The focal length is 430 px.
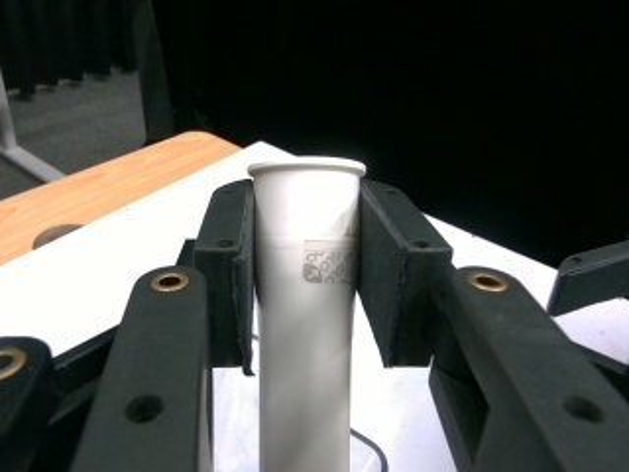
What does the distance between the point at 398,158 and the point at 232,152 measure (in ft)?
1.148

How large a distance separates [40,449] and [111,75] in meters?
2.691

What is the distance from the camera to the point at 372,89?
748mm

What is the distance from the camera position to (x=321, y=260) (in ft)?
0.321

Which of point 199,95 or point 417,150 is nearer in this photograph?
point 417,150

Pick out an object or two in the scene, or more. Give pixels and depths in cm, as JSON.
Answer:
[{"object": "white tube", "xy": [305, 325], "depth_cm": 9.6}]

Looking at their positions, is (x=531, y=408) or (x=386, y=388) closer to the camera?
(x=531, y=408)

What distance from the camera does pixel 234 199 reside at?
99mm

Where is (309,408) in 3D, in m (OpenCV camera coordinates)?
(-0.001, 0.036, 0.090)

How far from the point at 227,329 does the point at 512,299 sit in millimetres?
50

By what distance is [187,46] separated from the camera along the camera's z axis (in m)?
1.127

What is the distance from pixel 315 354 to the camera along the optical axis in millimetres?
93

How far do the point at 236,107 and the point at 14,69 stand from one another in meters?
1.423

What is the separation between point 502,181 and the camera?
0.644 metres

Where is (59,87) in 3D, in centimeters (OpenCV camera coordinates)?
(-131.2, -76.7, 207.7)

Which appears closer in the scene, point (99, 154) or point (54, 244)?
point (54, 244)

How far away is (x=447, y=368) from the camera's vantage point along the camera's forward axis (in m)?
0.079

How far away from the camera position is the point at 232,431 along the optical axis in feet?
0.710
